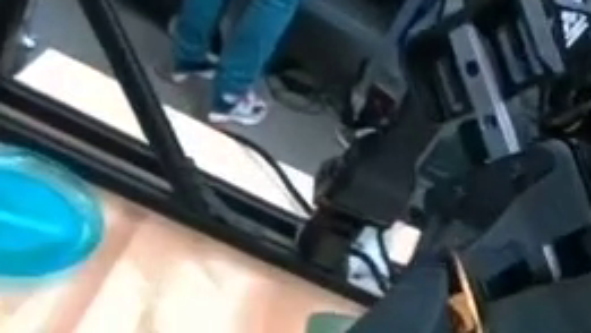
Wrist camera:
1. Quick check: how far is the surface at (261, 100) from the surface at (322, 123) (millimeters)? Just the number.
352
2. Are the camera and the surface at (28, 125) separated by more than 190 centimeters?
No.
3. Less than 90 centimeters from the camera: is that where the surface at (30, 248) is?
Yes.
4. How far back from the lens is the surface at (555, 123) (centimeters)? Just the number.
31.6
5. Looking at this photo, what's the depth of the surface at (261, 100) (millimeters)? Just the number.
2648
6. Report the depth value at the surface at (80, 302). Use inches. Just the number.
25.1
